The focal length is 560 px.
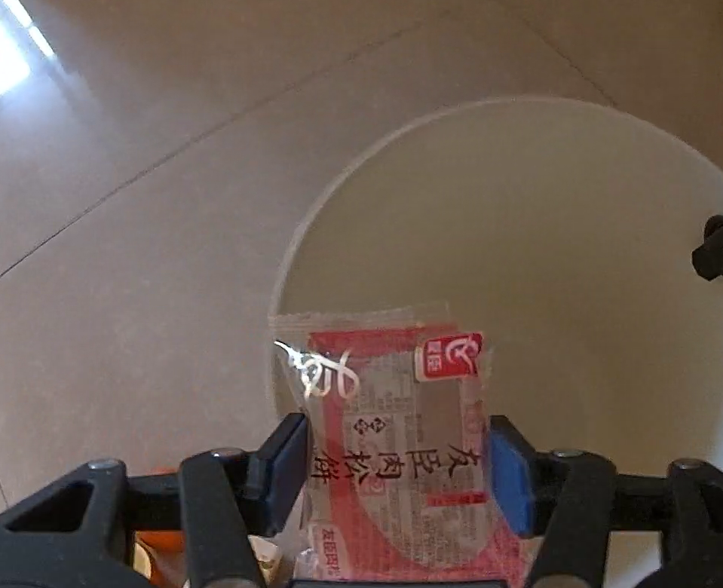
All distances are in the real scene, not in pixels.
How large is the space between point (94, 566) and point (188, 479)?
0.031 metres

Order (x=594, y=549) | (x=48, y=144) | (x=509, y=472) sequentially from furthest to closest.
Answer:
(x=48, y=144)
(x=509, y=472)
(x=594, y=549)

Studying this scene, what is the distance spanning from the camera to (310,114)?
1.788 feet

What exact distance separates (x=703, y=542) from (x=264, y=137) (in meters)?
0.540

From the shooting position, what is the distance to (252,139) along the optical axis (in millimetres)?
548

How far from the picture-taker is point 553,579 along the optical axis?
61 mm

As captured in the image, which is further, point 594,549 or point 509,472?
point 509,472

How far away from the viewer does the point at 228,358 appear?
1.594ft

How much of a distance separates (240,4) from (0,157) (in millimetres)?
377

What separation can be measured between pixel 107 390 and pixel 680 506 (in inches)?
20.42

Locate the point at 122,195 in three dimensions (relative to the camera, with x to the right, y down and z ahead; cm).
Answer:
(-25.8, -10.5, 55.8)

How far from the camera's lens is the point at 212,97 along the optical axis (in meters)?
0.577

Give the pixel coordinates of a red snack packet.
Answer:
(396, 436)

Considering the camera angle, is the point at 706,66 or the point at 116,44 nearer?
the point at 706,66

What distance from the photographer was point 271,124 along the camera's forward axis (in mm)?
550

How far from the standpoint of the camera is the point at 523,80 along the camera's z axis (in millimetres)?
517

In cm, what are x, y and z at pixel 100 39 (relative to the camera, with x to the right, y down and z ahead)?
(-36.5, -34.7, 65.4)

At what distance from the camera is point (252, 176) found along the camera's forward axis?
535 mm
